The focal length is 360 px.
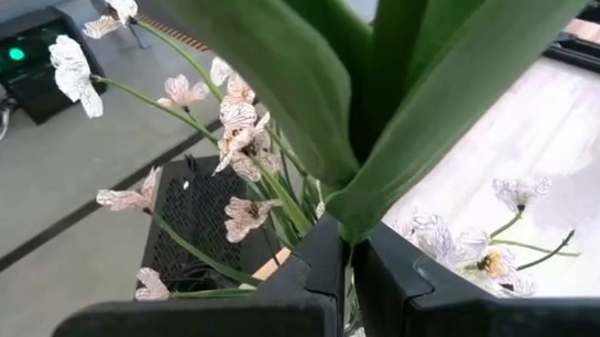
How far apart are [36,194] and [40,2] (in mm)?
1156

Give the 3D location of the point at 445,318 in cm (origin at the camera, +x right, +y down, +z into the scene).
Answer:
(1.8, 1.9, 4.4)

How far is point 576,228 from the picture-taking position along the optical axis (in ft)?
1.392

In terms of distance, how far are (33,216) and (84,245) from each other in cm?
35.7

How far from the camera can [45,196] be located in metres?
1.741

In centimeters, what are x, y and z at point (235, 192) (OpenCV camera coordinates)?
(-15.7, 5.7, 87.4)

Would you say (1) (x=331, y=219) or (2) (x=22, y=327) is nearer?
(1) (x=331, y=219)

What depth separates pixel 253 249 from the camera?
75.8cm

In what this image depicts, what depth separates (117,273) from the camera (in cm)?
141.4

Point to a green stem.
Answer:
[383,85]

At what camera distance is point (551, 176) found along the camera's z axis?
48.0 centimetres

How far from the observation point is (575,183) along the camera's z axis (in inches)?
18.43

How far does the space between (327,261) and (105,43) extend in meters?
3.171

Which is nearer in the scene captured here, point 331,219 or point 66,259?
point 331,219

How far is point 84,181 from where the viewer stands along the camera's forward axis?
1782 millimetres

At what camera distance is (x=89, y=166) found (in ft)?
6.051

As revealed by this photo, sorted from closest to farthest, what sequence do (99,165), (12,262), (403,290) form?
1. (403,290)
2. (12,262)
3. (99,165)

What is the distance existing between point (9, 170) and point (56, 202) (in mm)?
432
